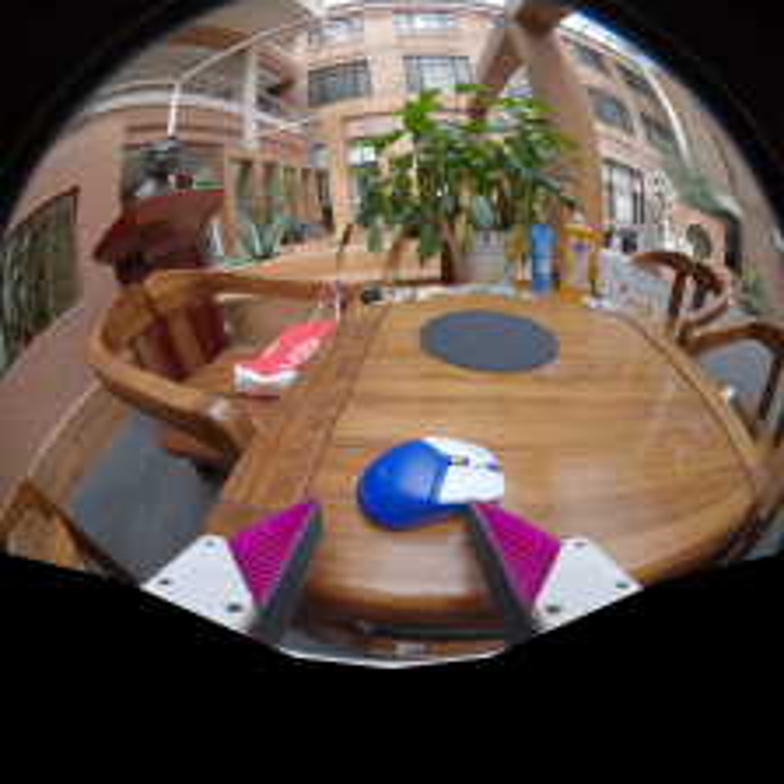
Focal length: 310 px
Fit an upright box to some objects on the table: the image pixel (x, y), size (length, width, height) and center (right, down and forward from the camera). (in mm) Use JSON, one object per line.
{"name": "blue and white computer mouse", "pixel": [414, 484], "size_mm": [101, 53, 35], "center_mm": [28, 67, 211]}

